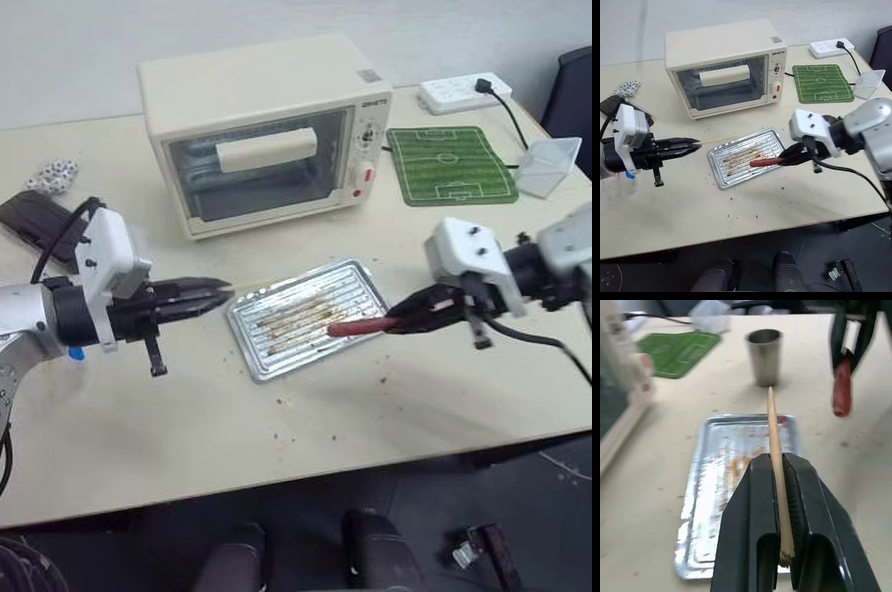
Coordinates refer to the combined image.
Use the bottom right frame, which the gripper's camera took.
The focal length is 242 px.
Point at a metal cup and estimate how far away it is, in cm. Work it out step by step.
Position in the image: (766, 355)
Opposite edges: (764, 329), (764, 387)
Size in the image = 387 - 329 = 58 px
Actual size ~ 9.8 cm
Distance from the camera = focal length * actual size / size in the image = 242 * 9.8 / 58 = 40.9 cm
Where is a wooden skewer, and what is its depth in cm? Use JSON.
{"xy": [774, 446], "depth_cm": 9.9}
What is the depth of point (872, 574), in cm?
5.5
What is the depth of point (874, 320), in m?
0.232
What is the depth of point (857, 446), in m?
0.311
